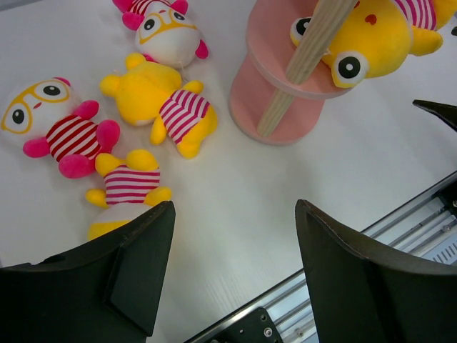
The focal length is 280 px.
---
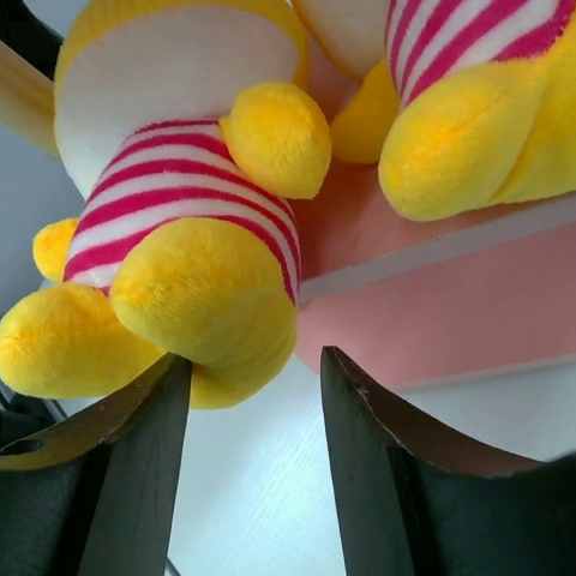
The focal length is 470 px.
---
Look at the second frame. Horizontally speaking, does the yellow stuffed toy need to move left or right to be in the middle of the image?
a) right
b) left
a
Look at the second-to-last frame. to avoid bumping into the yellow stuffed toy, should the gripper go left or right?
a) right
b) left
a
